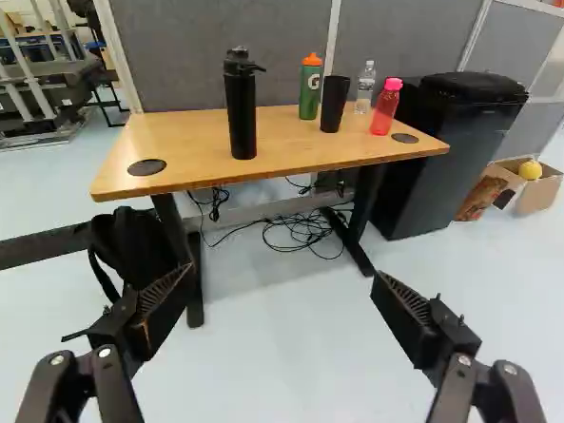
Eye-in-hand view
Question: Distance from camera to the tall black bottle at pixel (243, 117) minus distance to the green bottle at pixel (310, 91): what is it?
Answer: About -30.4 cm

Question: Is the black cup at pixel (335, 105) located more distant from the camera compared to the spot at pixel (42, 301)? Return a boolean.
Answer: False

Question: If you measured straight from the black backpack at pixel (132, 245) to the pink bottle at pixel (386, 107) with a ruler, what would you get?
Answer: About 105.3 cm

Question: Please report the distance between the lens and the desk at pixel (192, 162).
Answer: About 63.8 cm

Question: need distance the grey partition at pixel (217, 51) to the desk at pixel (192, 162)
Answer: About 59.0 cm

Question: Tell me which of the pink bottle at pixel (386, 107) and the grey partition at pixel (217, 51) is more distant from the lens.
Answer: The grey partition

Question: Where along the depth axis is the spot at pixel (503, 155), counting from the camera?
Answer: About 194.9 cm

